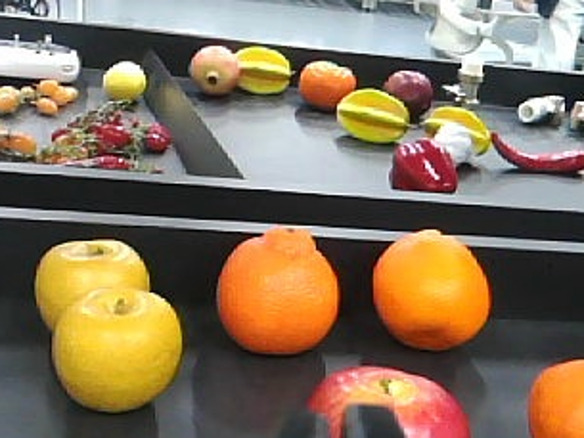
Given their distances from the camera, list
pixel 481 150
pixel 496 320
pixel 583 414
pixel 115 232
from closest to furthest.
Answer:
1. pixel 583 414
2. pixel 115 232
3. pixel 496 320
4. pixel 481 150

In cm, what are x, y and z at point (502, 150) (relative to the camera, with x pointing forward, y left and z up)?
(127.1, -28.6, 9.4)

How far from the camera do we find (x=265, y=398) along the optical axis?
67.1 cm

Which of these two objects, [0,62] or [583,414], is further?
[0,62]

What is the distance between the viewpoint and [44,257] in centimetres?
70.1

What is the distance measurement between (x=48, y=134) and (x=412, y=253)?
60.1 cm

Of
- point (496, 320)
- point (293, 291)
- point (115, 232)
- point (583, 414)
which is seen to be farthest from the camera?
point (496, 320)

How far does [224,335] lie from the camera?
29.64 inches

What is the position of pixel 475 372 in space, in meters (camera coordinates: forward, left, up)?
(0.746, -0.147, -0.122)

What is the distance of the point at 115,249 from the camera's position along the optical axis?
0.715 meters

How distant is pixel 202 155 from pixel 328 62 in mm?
483

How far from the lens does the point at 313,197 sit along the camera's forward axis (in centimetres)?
88.9

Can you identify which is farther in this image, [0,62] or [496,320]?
[0,62]

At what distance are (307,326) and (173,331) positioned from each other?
0.387ft

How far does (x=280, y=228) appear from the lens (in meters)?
0.730

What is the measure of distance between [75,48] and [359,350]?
90.4cm

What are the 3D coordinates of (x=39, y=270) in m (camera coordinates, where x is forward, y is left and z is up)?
(0.698, 0.182, -0.038)

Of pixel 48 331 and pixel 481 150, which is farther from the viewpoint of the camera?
pixel 481 150

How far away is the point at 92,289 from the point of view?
0.675 metres

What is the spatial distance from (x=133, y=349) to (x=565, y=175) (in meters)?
0.852

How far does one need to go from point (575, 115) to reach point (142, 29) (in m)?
0.699

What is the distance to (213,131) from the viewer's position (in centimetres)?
127.7

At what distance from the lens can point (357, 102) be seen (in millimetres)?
1322
